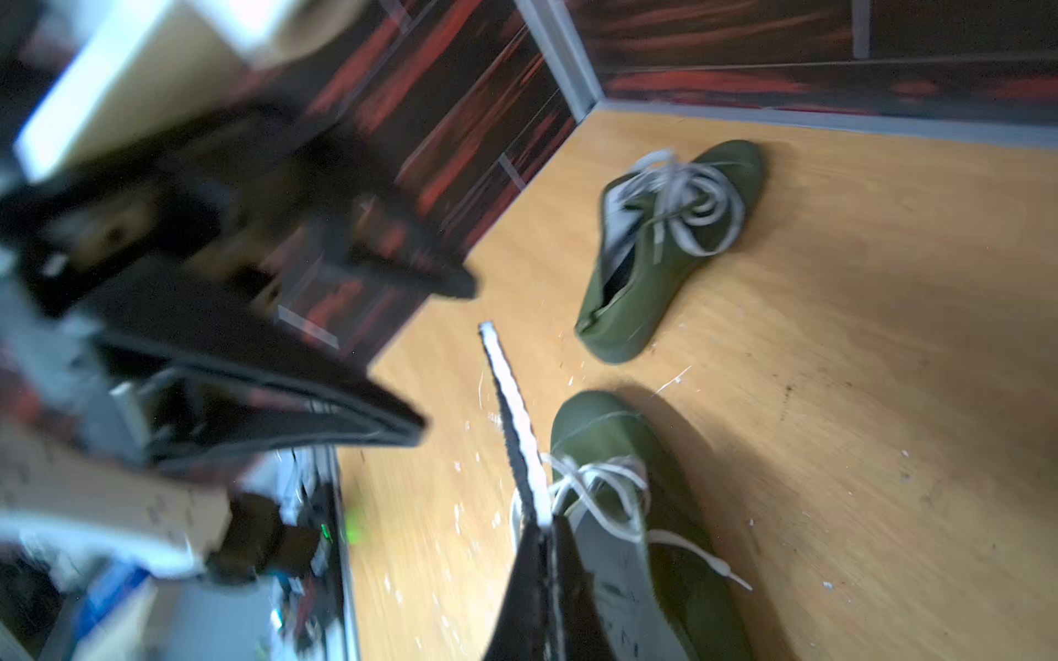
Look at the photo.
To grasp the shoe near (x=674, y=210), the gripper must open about 12 cm.
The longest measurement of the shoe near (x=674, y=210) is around 24 cm.
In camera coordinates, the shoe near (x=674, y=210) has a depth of 33 cm.
